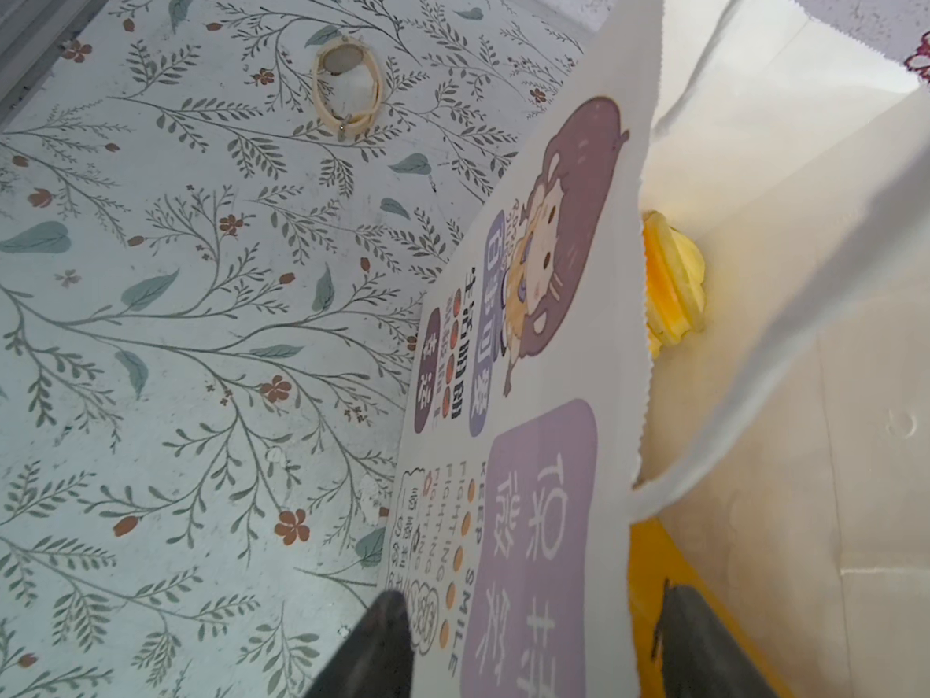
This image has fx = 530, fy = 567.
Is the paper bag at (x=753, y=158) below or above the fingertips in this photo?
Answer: The paper bag at (x=753, y=158) appears above the fingertips in the photo.
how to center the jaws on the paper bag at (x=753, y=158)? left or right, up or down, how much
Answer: Approximately 8.8 cm right and 4.5 cm up.
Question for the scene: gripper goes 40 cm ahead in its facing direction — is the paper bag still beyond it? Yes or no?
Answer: no
